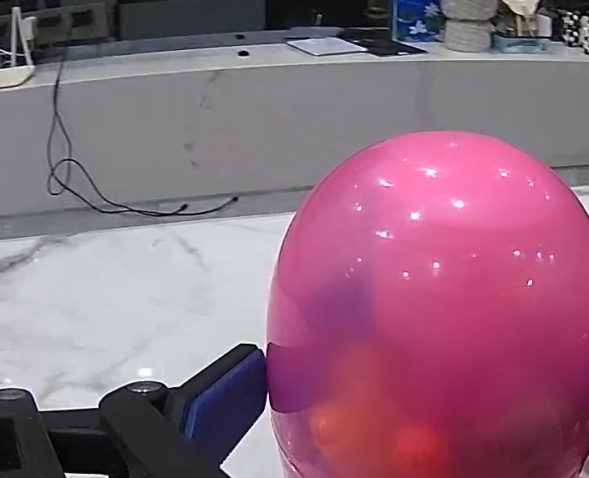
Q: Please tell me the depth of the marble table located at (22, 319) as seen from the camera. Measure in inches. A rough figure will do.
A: About 14 in.
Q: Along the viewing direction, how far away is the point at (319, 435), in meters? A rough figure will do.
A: Estimated at 0.12 m.
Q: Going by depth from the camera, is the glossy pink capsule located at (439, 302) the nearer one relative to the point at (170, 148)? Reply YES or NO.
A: YES
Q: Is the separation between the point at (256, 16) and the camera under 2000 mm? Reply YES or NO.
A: YES
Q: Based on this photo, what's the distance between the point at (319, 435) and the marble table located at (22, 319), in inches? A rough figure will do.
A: Somewhere around 11 in.
